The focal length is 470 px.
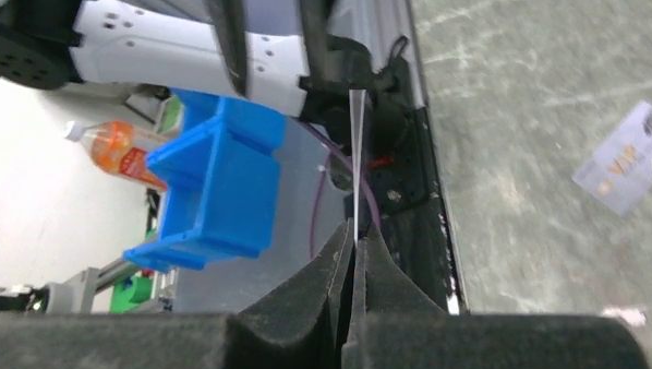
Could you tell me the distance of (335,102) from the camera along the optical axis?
17.46 inches

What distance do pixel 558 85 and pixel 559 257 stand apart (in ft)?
0.533

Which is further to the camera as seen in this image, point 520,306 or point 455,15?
point 455,15

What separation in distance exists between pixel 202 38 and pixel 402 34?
0.282 meters

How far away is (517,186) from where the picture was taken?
0.419m

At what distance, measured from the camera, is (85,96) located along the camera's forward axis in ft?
9.142

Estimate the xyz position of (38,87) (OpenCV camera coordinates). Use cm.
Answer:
(-24.4, -8.3, 42.8)

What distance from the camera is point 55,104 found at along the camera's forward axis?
8.755 ft

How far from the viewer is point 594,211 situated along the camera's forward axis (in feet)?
1.187

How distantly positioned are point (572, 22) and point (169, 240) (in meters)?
0.520

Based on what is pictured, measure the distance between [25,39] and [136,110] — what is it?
2.614m

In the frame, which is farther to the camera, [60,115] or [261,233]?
[60,115]

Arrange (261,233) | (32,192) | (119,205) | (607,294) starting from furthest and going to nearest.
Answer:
(119,205) → (32,192) → (261,233) → (607,294)

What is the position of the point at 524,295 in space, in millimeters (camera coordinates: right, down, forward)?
(167, 93, 383)

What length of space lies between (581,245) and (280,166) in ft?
1.433

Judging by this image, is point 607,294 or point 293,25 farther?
point 293,25

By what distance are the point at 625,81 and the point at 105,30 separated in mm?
439

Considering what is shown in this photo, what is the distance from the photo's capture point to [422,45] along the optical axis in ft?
1.881

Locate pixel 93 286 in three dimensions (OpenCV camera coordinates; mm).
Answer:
(-450, 198, 975)

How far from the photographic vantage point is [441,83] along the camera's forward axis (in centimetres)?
52.9

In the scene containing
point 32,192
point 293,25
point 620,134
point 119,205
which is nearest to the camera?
point 620,134

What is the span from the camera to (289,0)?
745mm

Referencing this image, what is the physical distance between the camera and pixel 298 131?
27.25 inches
